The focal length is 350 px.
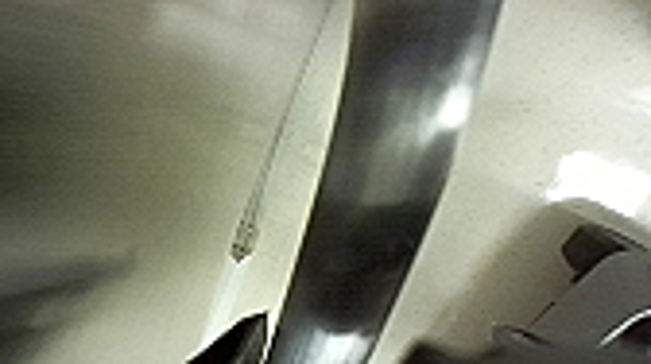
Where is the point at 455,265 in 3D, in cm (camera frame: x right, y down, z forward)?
(26.0, 16.7, 70.0)

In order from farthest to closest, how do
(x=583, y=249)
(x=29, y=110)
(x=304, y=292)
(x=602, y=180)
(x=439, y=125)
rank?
(x=602, y=180)
(x=583, y=249)
(x=29, y=110)
(x=304, y=292)
(x=439, y=125)

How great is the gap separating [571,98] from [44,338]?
2.574 feet

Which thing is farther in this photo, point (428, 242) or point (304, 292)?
point (428, 242)

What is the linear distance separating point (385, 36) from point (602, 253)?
0.56 meters

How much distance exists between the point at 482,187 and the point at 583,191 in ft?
0.56

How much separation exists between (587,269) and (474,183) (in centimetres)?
22.7

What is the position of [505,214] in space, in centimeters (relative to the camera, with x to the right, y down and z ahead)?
(34.1, 6.2, 66.2)

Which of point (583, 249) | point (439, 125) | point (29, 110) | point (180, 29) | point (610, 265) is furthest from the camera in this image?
point (583, 249)

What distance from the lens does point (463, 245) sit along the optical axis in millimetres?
691

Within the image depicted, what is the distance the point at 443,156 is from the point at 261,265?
28.45 inches

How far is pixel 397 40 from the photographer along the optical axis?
9.7 centimetres

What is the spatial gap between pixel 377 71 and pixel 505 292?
71.3 cm

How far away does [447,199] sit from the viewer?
2.244ft

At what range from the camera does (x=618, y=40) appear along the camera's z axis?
60.1 cm

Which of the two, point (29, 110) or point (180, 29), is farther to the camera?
point (180, 29)

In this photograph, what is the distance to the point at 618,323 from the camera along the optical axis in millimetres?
408

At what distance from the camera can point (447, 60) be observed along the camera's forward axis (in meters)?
0.10

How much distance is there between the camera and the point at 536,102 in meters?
0.64

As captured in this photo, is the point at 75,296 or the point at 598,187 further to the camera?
the point at 598,187

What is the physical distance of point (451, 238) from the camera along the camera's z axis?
2.282 feet

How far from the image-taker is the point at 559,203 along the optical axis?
63.9 centimetres

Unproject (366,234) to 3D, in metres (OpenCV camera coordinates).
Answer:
(0.013, 0.017, 0.114)
